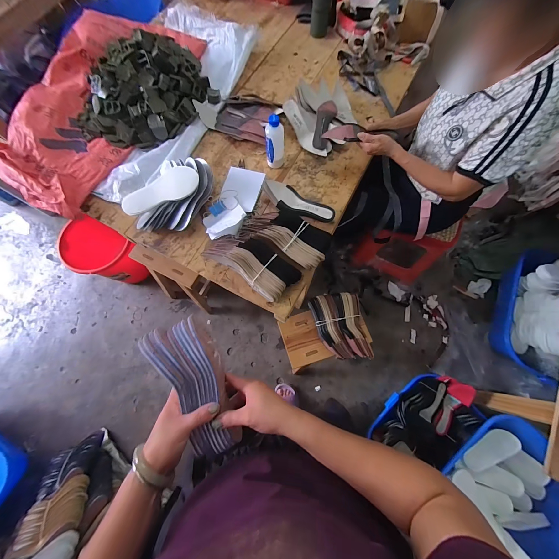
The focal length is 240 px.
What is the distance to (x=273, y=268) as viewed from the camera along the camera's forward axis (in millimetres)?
682

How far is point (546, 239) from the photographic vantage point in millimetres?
1273

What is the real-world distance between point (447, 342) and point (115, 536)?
1.543 metres

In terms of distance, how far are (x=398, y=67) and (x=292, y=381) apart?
4.997ft

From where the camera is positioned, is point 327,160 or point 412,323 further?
point 412,323

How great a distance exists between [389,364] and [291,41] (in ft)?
5.316

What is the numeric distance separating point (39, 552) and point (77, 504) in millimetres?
142

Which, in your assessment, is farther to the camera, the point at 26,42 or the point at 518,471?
the point at 26,42

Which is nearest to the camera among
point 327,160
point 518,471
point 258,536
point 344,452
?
point 258,536

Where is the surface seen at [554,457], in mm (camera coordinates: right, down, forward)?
(681, 439, 591)

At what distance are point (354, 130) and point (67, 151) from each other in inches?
41.05

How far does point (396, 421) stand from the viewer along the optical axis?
40.96 inches

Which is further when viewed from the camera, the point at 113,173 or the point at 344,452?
the point at 113,173

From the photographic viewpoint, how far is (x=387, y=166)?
0.956 meters

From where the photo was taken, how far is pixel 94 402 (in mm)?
1291

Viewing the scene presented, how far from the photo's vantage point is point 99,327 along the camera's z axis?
1397 mm

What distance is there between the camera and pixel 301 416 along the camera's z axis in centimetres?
34.5

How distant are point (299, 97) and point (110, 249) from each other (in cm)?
132.6

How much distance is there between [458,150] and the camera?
2.156 feet

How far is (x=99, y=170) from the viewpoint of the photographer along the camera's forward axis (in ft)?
2.753

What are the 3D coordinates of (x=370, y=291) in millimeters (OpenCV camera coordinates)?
(541, 72, 1425)

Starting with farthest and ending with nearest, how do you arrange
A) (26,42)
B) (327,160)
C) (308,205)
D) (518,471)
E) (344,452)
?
(26,42)
(518,471)
(327,160)
(308,205)
(344,452)

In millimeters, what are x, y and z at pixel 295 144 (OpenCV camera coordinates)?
(57, -500, 885)
